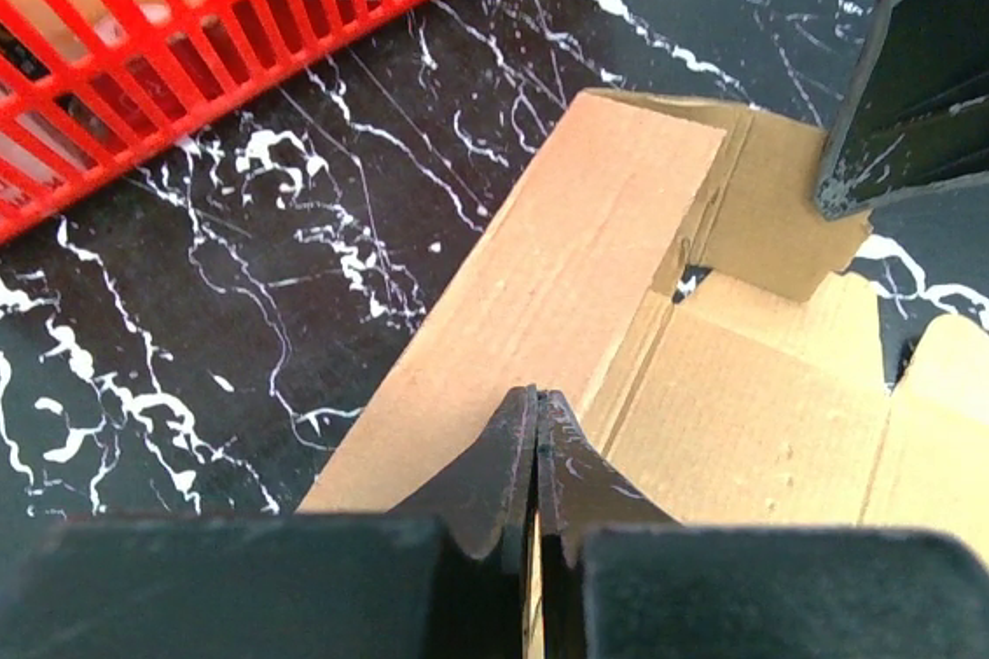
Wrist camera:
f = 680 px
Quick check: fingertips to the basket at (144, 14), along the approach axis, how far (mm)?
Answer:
167 millimetres
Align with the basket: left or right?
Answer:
left
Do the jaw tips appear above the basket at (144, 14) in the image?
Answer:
no
